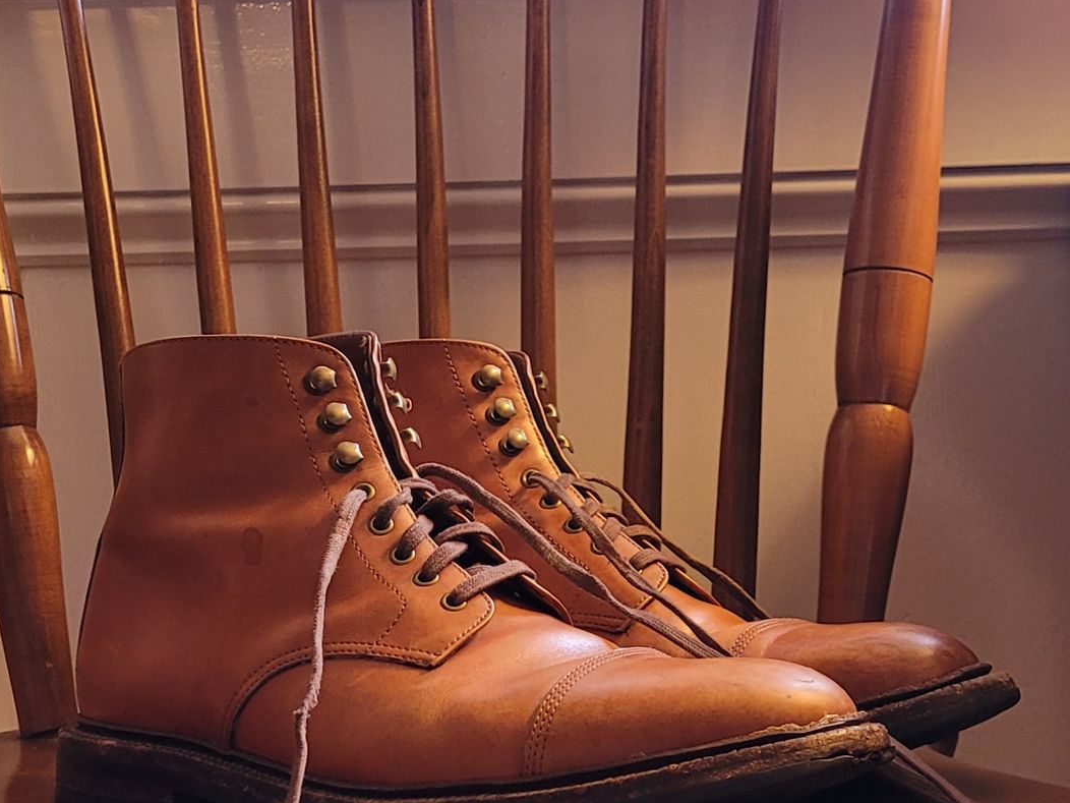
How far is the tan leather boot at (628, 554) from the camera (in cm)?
57.0
